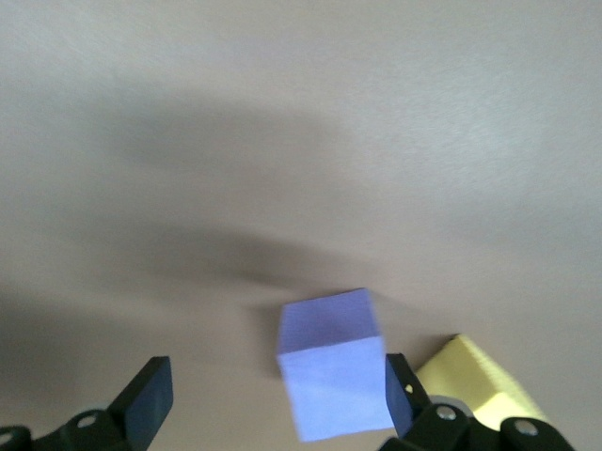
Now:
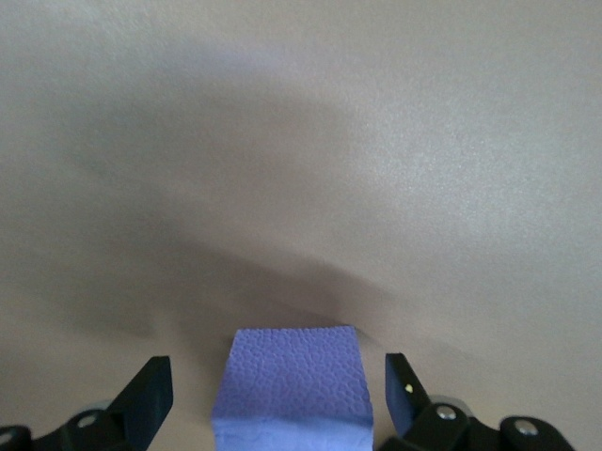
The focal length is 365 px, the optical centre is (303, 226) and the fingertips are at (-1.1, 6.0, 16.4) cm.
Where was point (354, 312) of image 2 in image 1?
[364, 279]
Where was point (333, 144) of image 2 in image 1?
[320, 153]
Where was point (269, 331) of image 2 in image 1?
[306, 301]
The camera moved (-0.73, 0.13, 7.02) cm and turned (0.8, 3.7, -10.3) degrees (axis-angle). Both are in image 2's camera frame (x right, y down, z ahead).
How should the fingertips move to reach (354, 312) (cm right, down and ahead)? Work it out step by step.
Same point in image 1: (364, 279)
Lens distortion: small
Without the rotation = (364, 279) rotated by (-0.8, -3.7, 10.3) degrees = (329, 292)
Parallax in x = 329 - 354 = -25 px
Pixels from centre = 329 - 303 = 26 px
Depth = (focal length * move right - pixels from centre * move ahead) / parallax = (365 * (-0.73) - 26 * 7.02) / (-25) = (-266.45 - 182.52) / (-25) = -448.97 / (-25) = 18.0 cm
Right of the camera = (x - centre x) * depth / focal length = (354 - 303) * 18.0 / 365 = 2.5 cm
Down from the camera = (y - centre y) * depth / focal length = (312 - 226) * 18.0 / 365 = 4.2 cm
From the fingertips = (right, down, depth) - fingertips = (2.5, 4.2, 18.0) - (-1.1, 6.0, 16.4) = (3.6, -1.8, 1.6) cm
Between the fingers? no
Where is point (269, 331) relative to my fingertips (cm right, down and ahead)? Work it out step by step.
Same point in image 1: (306, 301)
Lens distortion: small
Without the rotation = (306, 301) rotated by (-0.8, -3.7, 10.3) degrees = (268, 304)
Parallax in y = 304 - 331 = -27 px
Pixels from centre = 304 - 226 = 78 px
Depth = (focal length * move down - pixels from centre * move ahead) / parallax = (365 * 0.13 - 78 * 7.02) / (-27) = (47.45 - 547.56) / (-27) = -500.11 / (-27) = 18.5 cm
Right of the camera = (x - centre x) * depth / focal length = (269 - 303) * 18.5 / 365 = -1.7 cm
Down from the camera = (y - centre y) * depth / focal length = (331 - 226) * 18.5 / 365 = 5.3 cm
From the fingertips = (right, down, depth) - fingertips = (-1.7, 5.3, 18.5) - (-1.1, 6.0, 16.4) = (-0.6, -0.7, 2.1) cm
Between the fingers? no
